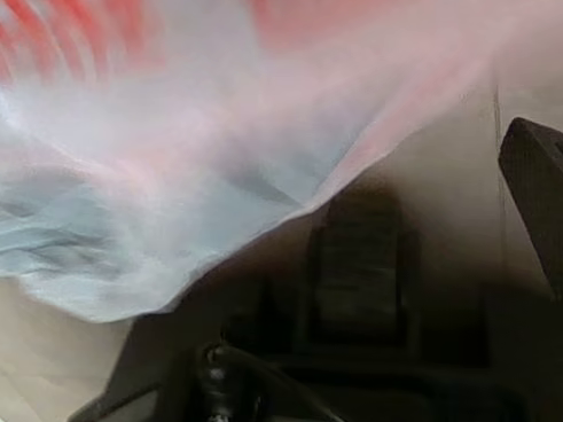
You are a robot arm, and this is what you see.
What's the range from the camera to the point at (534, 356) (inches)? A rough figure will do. approximately 21 in
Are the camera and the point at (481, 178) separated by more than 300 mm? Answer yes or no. yes
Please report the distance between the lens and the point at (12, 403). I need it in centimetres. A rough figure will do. approximately 96 cm
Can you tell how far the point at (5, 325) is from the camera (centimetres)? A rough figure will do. approximately 81 cm
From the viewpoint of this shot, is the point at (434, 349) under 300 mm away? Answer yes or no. no
